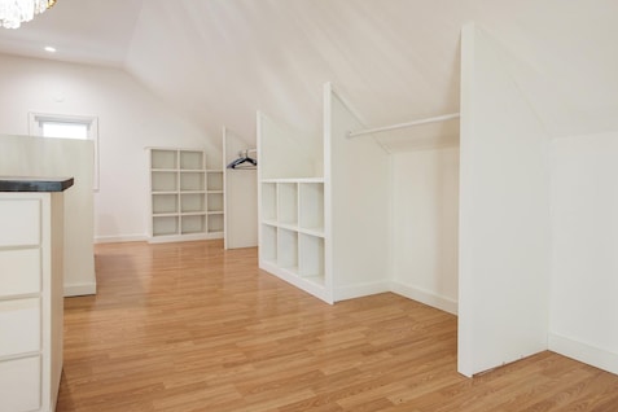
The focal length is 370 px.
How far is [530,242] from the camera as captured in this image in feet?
6.46

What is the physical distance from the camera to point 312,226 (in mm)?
3288

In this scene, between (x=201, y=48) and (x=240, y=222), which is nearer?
(x=201, y=48)

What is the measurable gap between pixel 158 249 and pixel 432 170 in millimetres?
3856

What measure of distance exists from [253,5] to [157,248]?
12.1 ft

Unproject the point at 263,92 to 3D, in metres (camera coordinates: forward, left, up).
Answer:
(3.55, 0.45, 1.11)

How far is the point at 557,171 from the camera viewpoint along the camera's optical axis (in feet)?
6.58

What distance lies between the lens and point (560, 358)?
199 cm

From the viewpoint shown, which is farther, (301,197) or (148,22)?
(148,22)

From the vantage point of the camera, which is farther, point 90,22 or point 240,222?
point 240,222

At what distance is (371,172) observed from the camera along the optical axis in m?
2.94

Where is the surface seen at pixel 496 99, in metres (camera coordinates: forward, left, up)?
(1.77, -0.87, 0.50)

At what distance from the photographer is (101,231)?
551 cm

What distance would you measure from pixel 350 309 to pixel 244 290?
944mm

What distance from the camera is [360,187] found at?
9.47 ft

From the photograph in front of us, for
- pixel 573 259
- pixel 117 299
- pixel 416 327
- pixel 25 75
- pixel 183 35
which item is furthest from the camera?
pixel 25 75

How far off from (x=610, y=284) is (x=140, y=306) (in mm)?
2830

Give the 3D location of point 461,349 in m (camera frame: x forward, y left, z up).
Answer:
(1.81, -0.71, -0.67)

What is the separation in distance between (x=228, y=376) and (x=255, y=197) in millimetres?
3749

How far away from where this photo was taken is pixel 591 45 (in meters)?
1.52

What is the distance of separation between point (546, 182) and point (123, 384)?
2.30m

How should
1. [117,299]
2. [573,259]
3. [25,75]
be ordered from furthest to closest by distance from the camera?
[25,75], [117,299], [573,259]

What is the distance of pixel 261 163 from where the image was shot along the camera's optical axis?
12.6 feet
